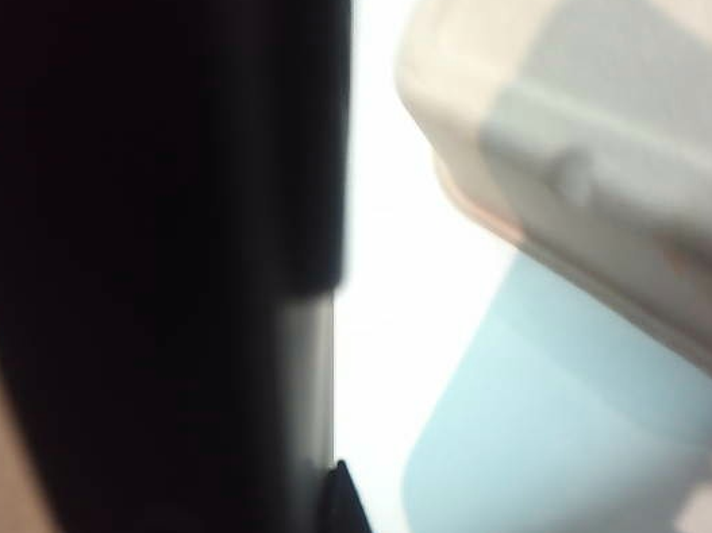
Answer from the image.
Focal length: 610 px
<question>What distance is the spot at 564,447 from the camera at? Use centimeters. Round it. Say it as you would aloud.</question>
<answer>Sixteen centimetres</answer>
<question>is the spot at 397,373 behind the spot at 395,119 depth-wise
Yes or no?</question>
<answer>No</answer>
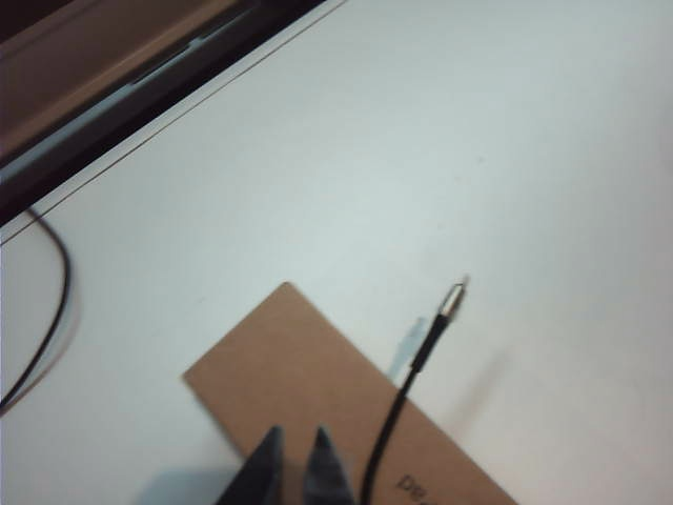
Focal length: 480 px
<question>What distance is the spot at 503,378 from the camera at? Use centimeters. Round it. Say it as you would aloud.</question>
<answer>Twenty-seven centimetres</answer>
<question>is the spot at 429,213 behind the spot at 555,418 depth-wise
Yes or no?</question>
<answer>Yes</answer>
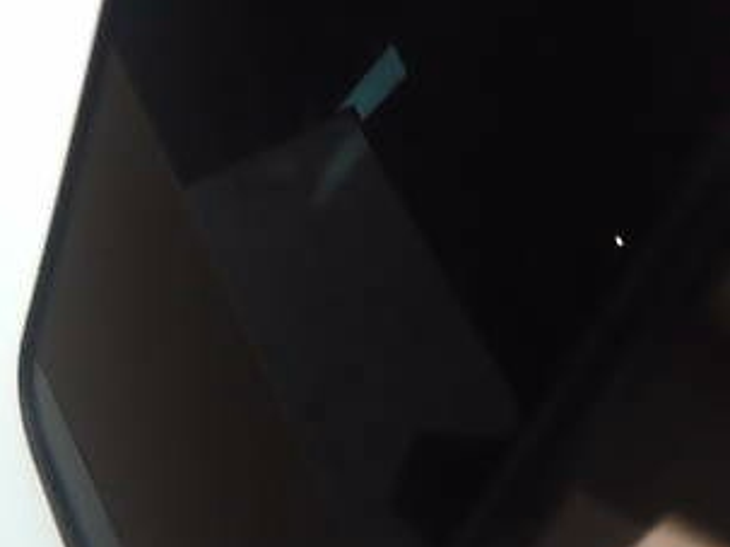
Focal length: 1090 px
<question>What distance is the spot at 13,114 from the camera at? Use centimeters. Round it. Say it as you would aloud.</question>
<answer>Twenty centimetres</answer>
<question>is the spot at 622,490 behind the spot at 13,454 depth-wise
Yes or no?</question>
<answer>No</answer>
